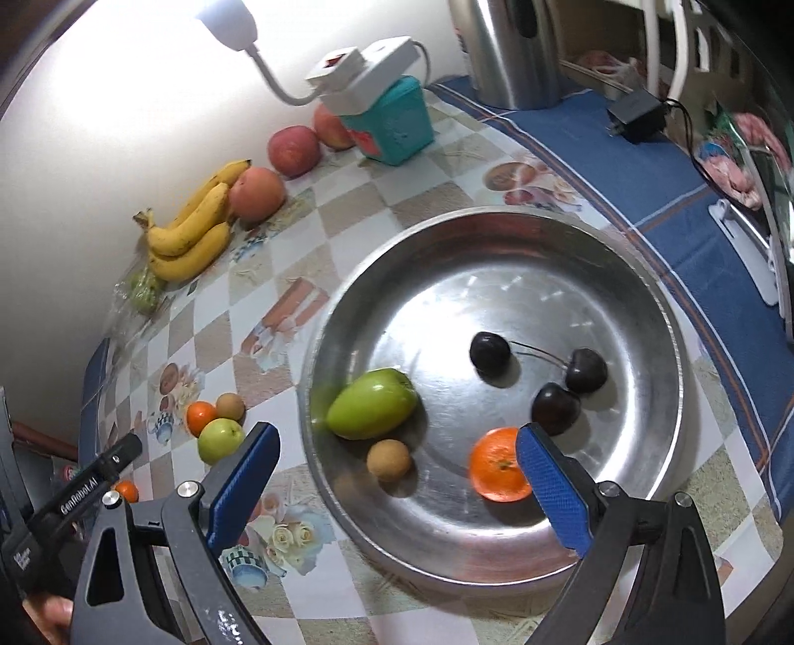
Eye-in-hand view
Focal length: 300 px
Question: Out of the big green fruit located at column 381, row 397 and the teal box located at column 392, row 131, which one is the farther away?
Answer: the teal box

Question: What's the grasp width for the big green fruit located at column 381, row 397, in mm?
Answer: 36 millimetres

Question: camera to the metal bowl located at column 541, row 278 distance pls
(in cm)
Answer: 19.2 centimetres

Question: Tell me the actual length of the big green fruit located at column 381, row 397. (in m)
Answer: 0.056 metres

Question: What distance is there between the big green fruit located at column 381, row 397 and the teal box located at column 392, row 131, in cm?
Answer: 25.9 centimetres

